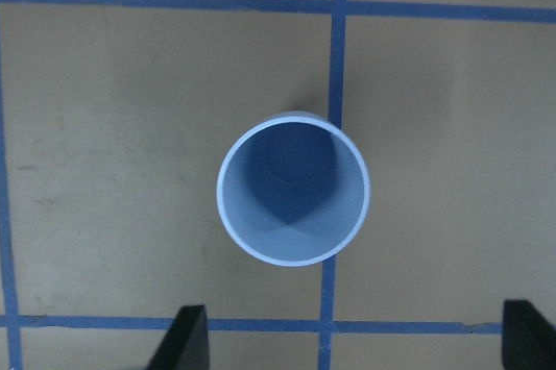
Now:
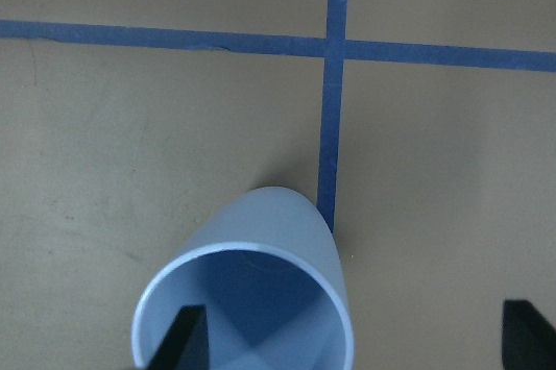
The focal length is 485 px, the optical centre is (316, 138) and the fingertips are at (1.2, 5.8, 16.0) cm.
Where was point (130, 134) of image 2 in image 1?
[182, 79]
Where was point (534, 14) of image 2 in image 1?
out of view
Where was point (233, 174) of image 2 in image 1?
[262, 108]
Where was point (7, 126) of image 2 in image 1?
[83, 75]
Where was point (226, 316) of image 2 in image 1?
[265, 207]
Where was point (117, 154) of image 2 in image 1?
[170, 95]
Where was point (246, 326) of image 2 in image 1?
[281, 213]
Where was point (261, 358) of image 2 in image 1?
[295, 228]
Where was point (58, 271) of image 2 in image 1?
[121, 194]
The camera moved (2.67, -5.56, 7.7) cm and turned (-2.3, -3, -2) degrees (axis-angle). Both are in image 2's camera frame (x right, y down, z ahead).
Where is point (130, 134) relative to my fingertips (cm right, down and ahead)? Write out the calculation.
Match in image 1: (182, 79)
Lens distortion: small
Corrected for the turn = (182, 79) rotated by (2.3, 3, 2) degrees = (211, 56)
Shift in x = 211 - 130 = 81 px
Pixels from centre = 211 - 316 = -105 px
Depth = (focal length * move right - pixels from centre * move ahead) / shift = (485 * 2.67 - (-105) * 7.7) / 81 = (1294.95 - (-808.5)) / 81 = 2103.45 / 81 = 26.0 cm
Right of the camera = (x - centre x) * depth / focal length = (130 - 316) * 26.0 / 485 = -10.0 cm
Down from the camera = (y - centre y) * depth / focal length = (134 - 138) * 26.0 / 485 = -0.2 cm
From the fingertips = (right, down, depth) - fingertips = (-10.0, -0.2, 26.0) - (1.2, 5.8, 16.0) = (-11.2, -6.0, 10.0) cm
Would the fingertips close on that exact spot? no
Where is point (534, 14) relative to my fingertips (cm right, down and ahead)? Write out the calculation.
Match in image 1: out of view, so can't triangulate
Depth ≈ 24.3 cm
Right of the camera = (x - centre x) * depth / focal length = (534 - 316) * 24.3 / 485 = 10.9 cm
Down from the camera = (y - centre y) * depth / focal length = (14 - 138) * 24.3 / 485 = -6.2 cm
From the fingertips = (right, down, depth) - fingertips = (10.9, -6.2, 24.3) - (1.2, 5.8, 16.0) = (9.7, -12.0, 8.3) cm
Would the fingertips close on that exact spot? no
